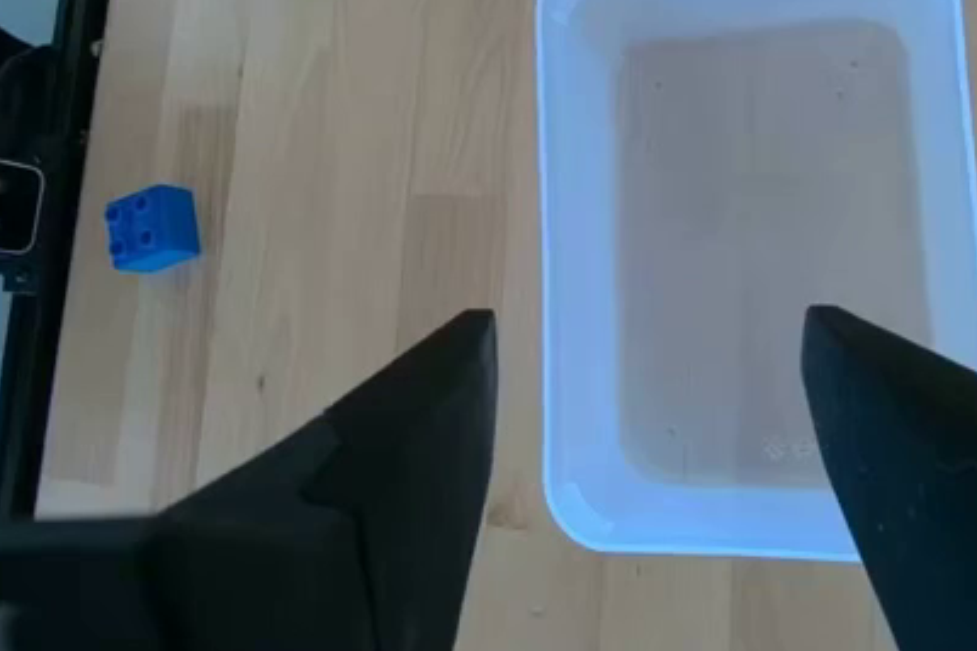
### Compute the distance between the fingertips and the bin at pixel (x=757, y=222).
0.194 metres

